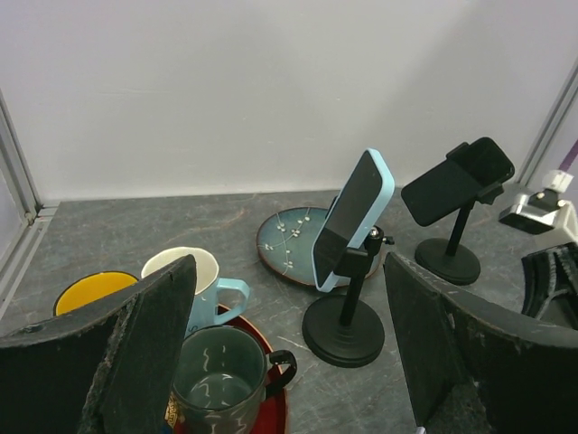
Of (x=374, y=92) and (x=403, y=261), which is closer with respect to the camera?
(x=403, y=261)

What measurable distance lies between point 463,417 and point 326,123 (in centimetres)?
71.7

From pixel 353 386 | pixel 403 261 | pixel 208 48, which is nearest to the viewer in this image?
pixel 403 261

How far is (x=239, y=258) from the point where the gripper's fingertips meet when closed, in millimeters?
451

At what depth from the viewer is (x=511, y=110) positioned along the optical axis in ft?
2.804

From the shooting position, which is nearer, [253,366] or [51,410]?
[51,410]

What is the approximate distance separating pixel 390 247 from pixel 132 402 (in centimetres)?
60.9

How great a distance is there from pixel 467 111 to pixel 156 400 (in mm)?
899

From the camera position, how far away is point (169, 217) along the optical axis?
66.3 centimetres

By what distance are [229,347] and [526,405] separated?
34.8 cm

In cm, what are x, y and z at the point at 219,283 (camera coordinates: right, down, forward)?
(-8.4, 7.2, 39.5)

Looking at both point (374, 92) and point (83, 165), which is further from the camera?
point (374, 92)

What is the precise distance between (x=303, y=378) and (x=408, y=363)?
340 millimetres

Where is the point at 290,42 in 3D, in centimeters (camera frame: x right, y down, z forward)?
(-0.7, -32.2, 64.3)

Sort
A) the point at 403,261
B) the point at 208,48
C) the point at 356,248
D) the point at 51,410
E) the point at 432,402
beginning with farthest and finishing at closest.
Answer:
the point at 208,48 > the point at 356,248 > the point at 403,261 > the point at 432,402 > the point at 51,410

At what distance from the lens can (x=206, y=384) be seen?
38.6 cm

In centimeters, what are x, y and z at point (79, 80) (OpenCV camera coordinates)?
(-36.5, -23.5, 59.4)

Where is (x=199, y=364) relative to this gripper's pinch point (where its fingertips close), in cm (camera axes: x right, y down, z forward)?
(-10.0, 13.7, 22.7)

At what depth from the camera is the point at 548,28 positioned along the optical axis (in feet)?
2.481

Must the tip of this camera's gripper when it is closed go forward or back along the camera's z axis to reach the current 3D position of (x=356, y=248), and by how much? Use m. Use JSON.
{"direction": "forward", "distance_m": 0.191}

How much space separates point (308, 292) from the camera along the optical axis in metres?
0.542

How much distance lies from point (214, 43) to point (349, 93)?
0.920ft

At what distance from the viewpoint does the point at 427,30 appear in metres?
0.692

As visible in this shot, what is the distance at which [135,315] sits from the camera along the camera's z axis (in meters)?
0.094

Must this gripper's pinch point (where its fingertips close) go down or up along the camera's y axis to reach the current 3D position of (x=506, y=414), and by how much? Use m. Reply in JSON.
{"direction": "down", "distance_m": 0.019}

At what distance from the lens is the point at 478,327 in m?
0.075

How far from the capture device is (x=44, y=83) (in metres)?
0.584
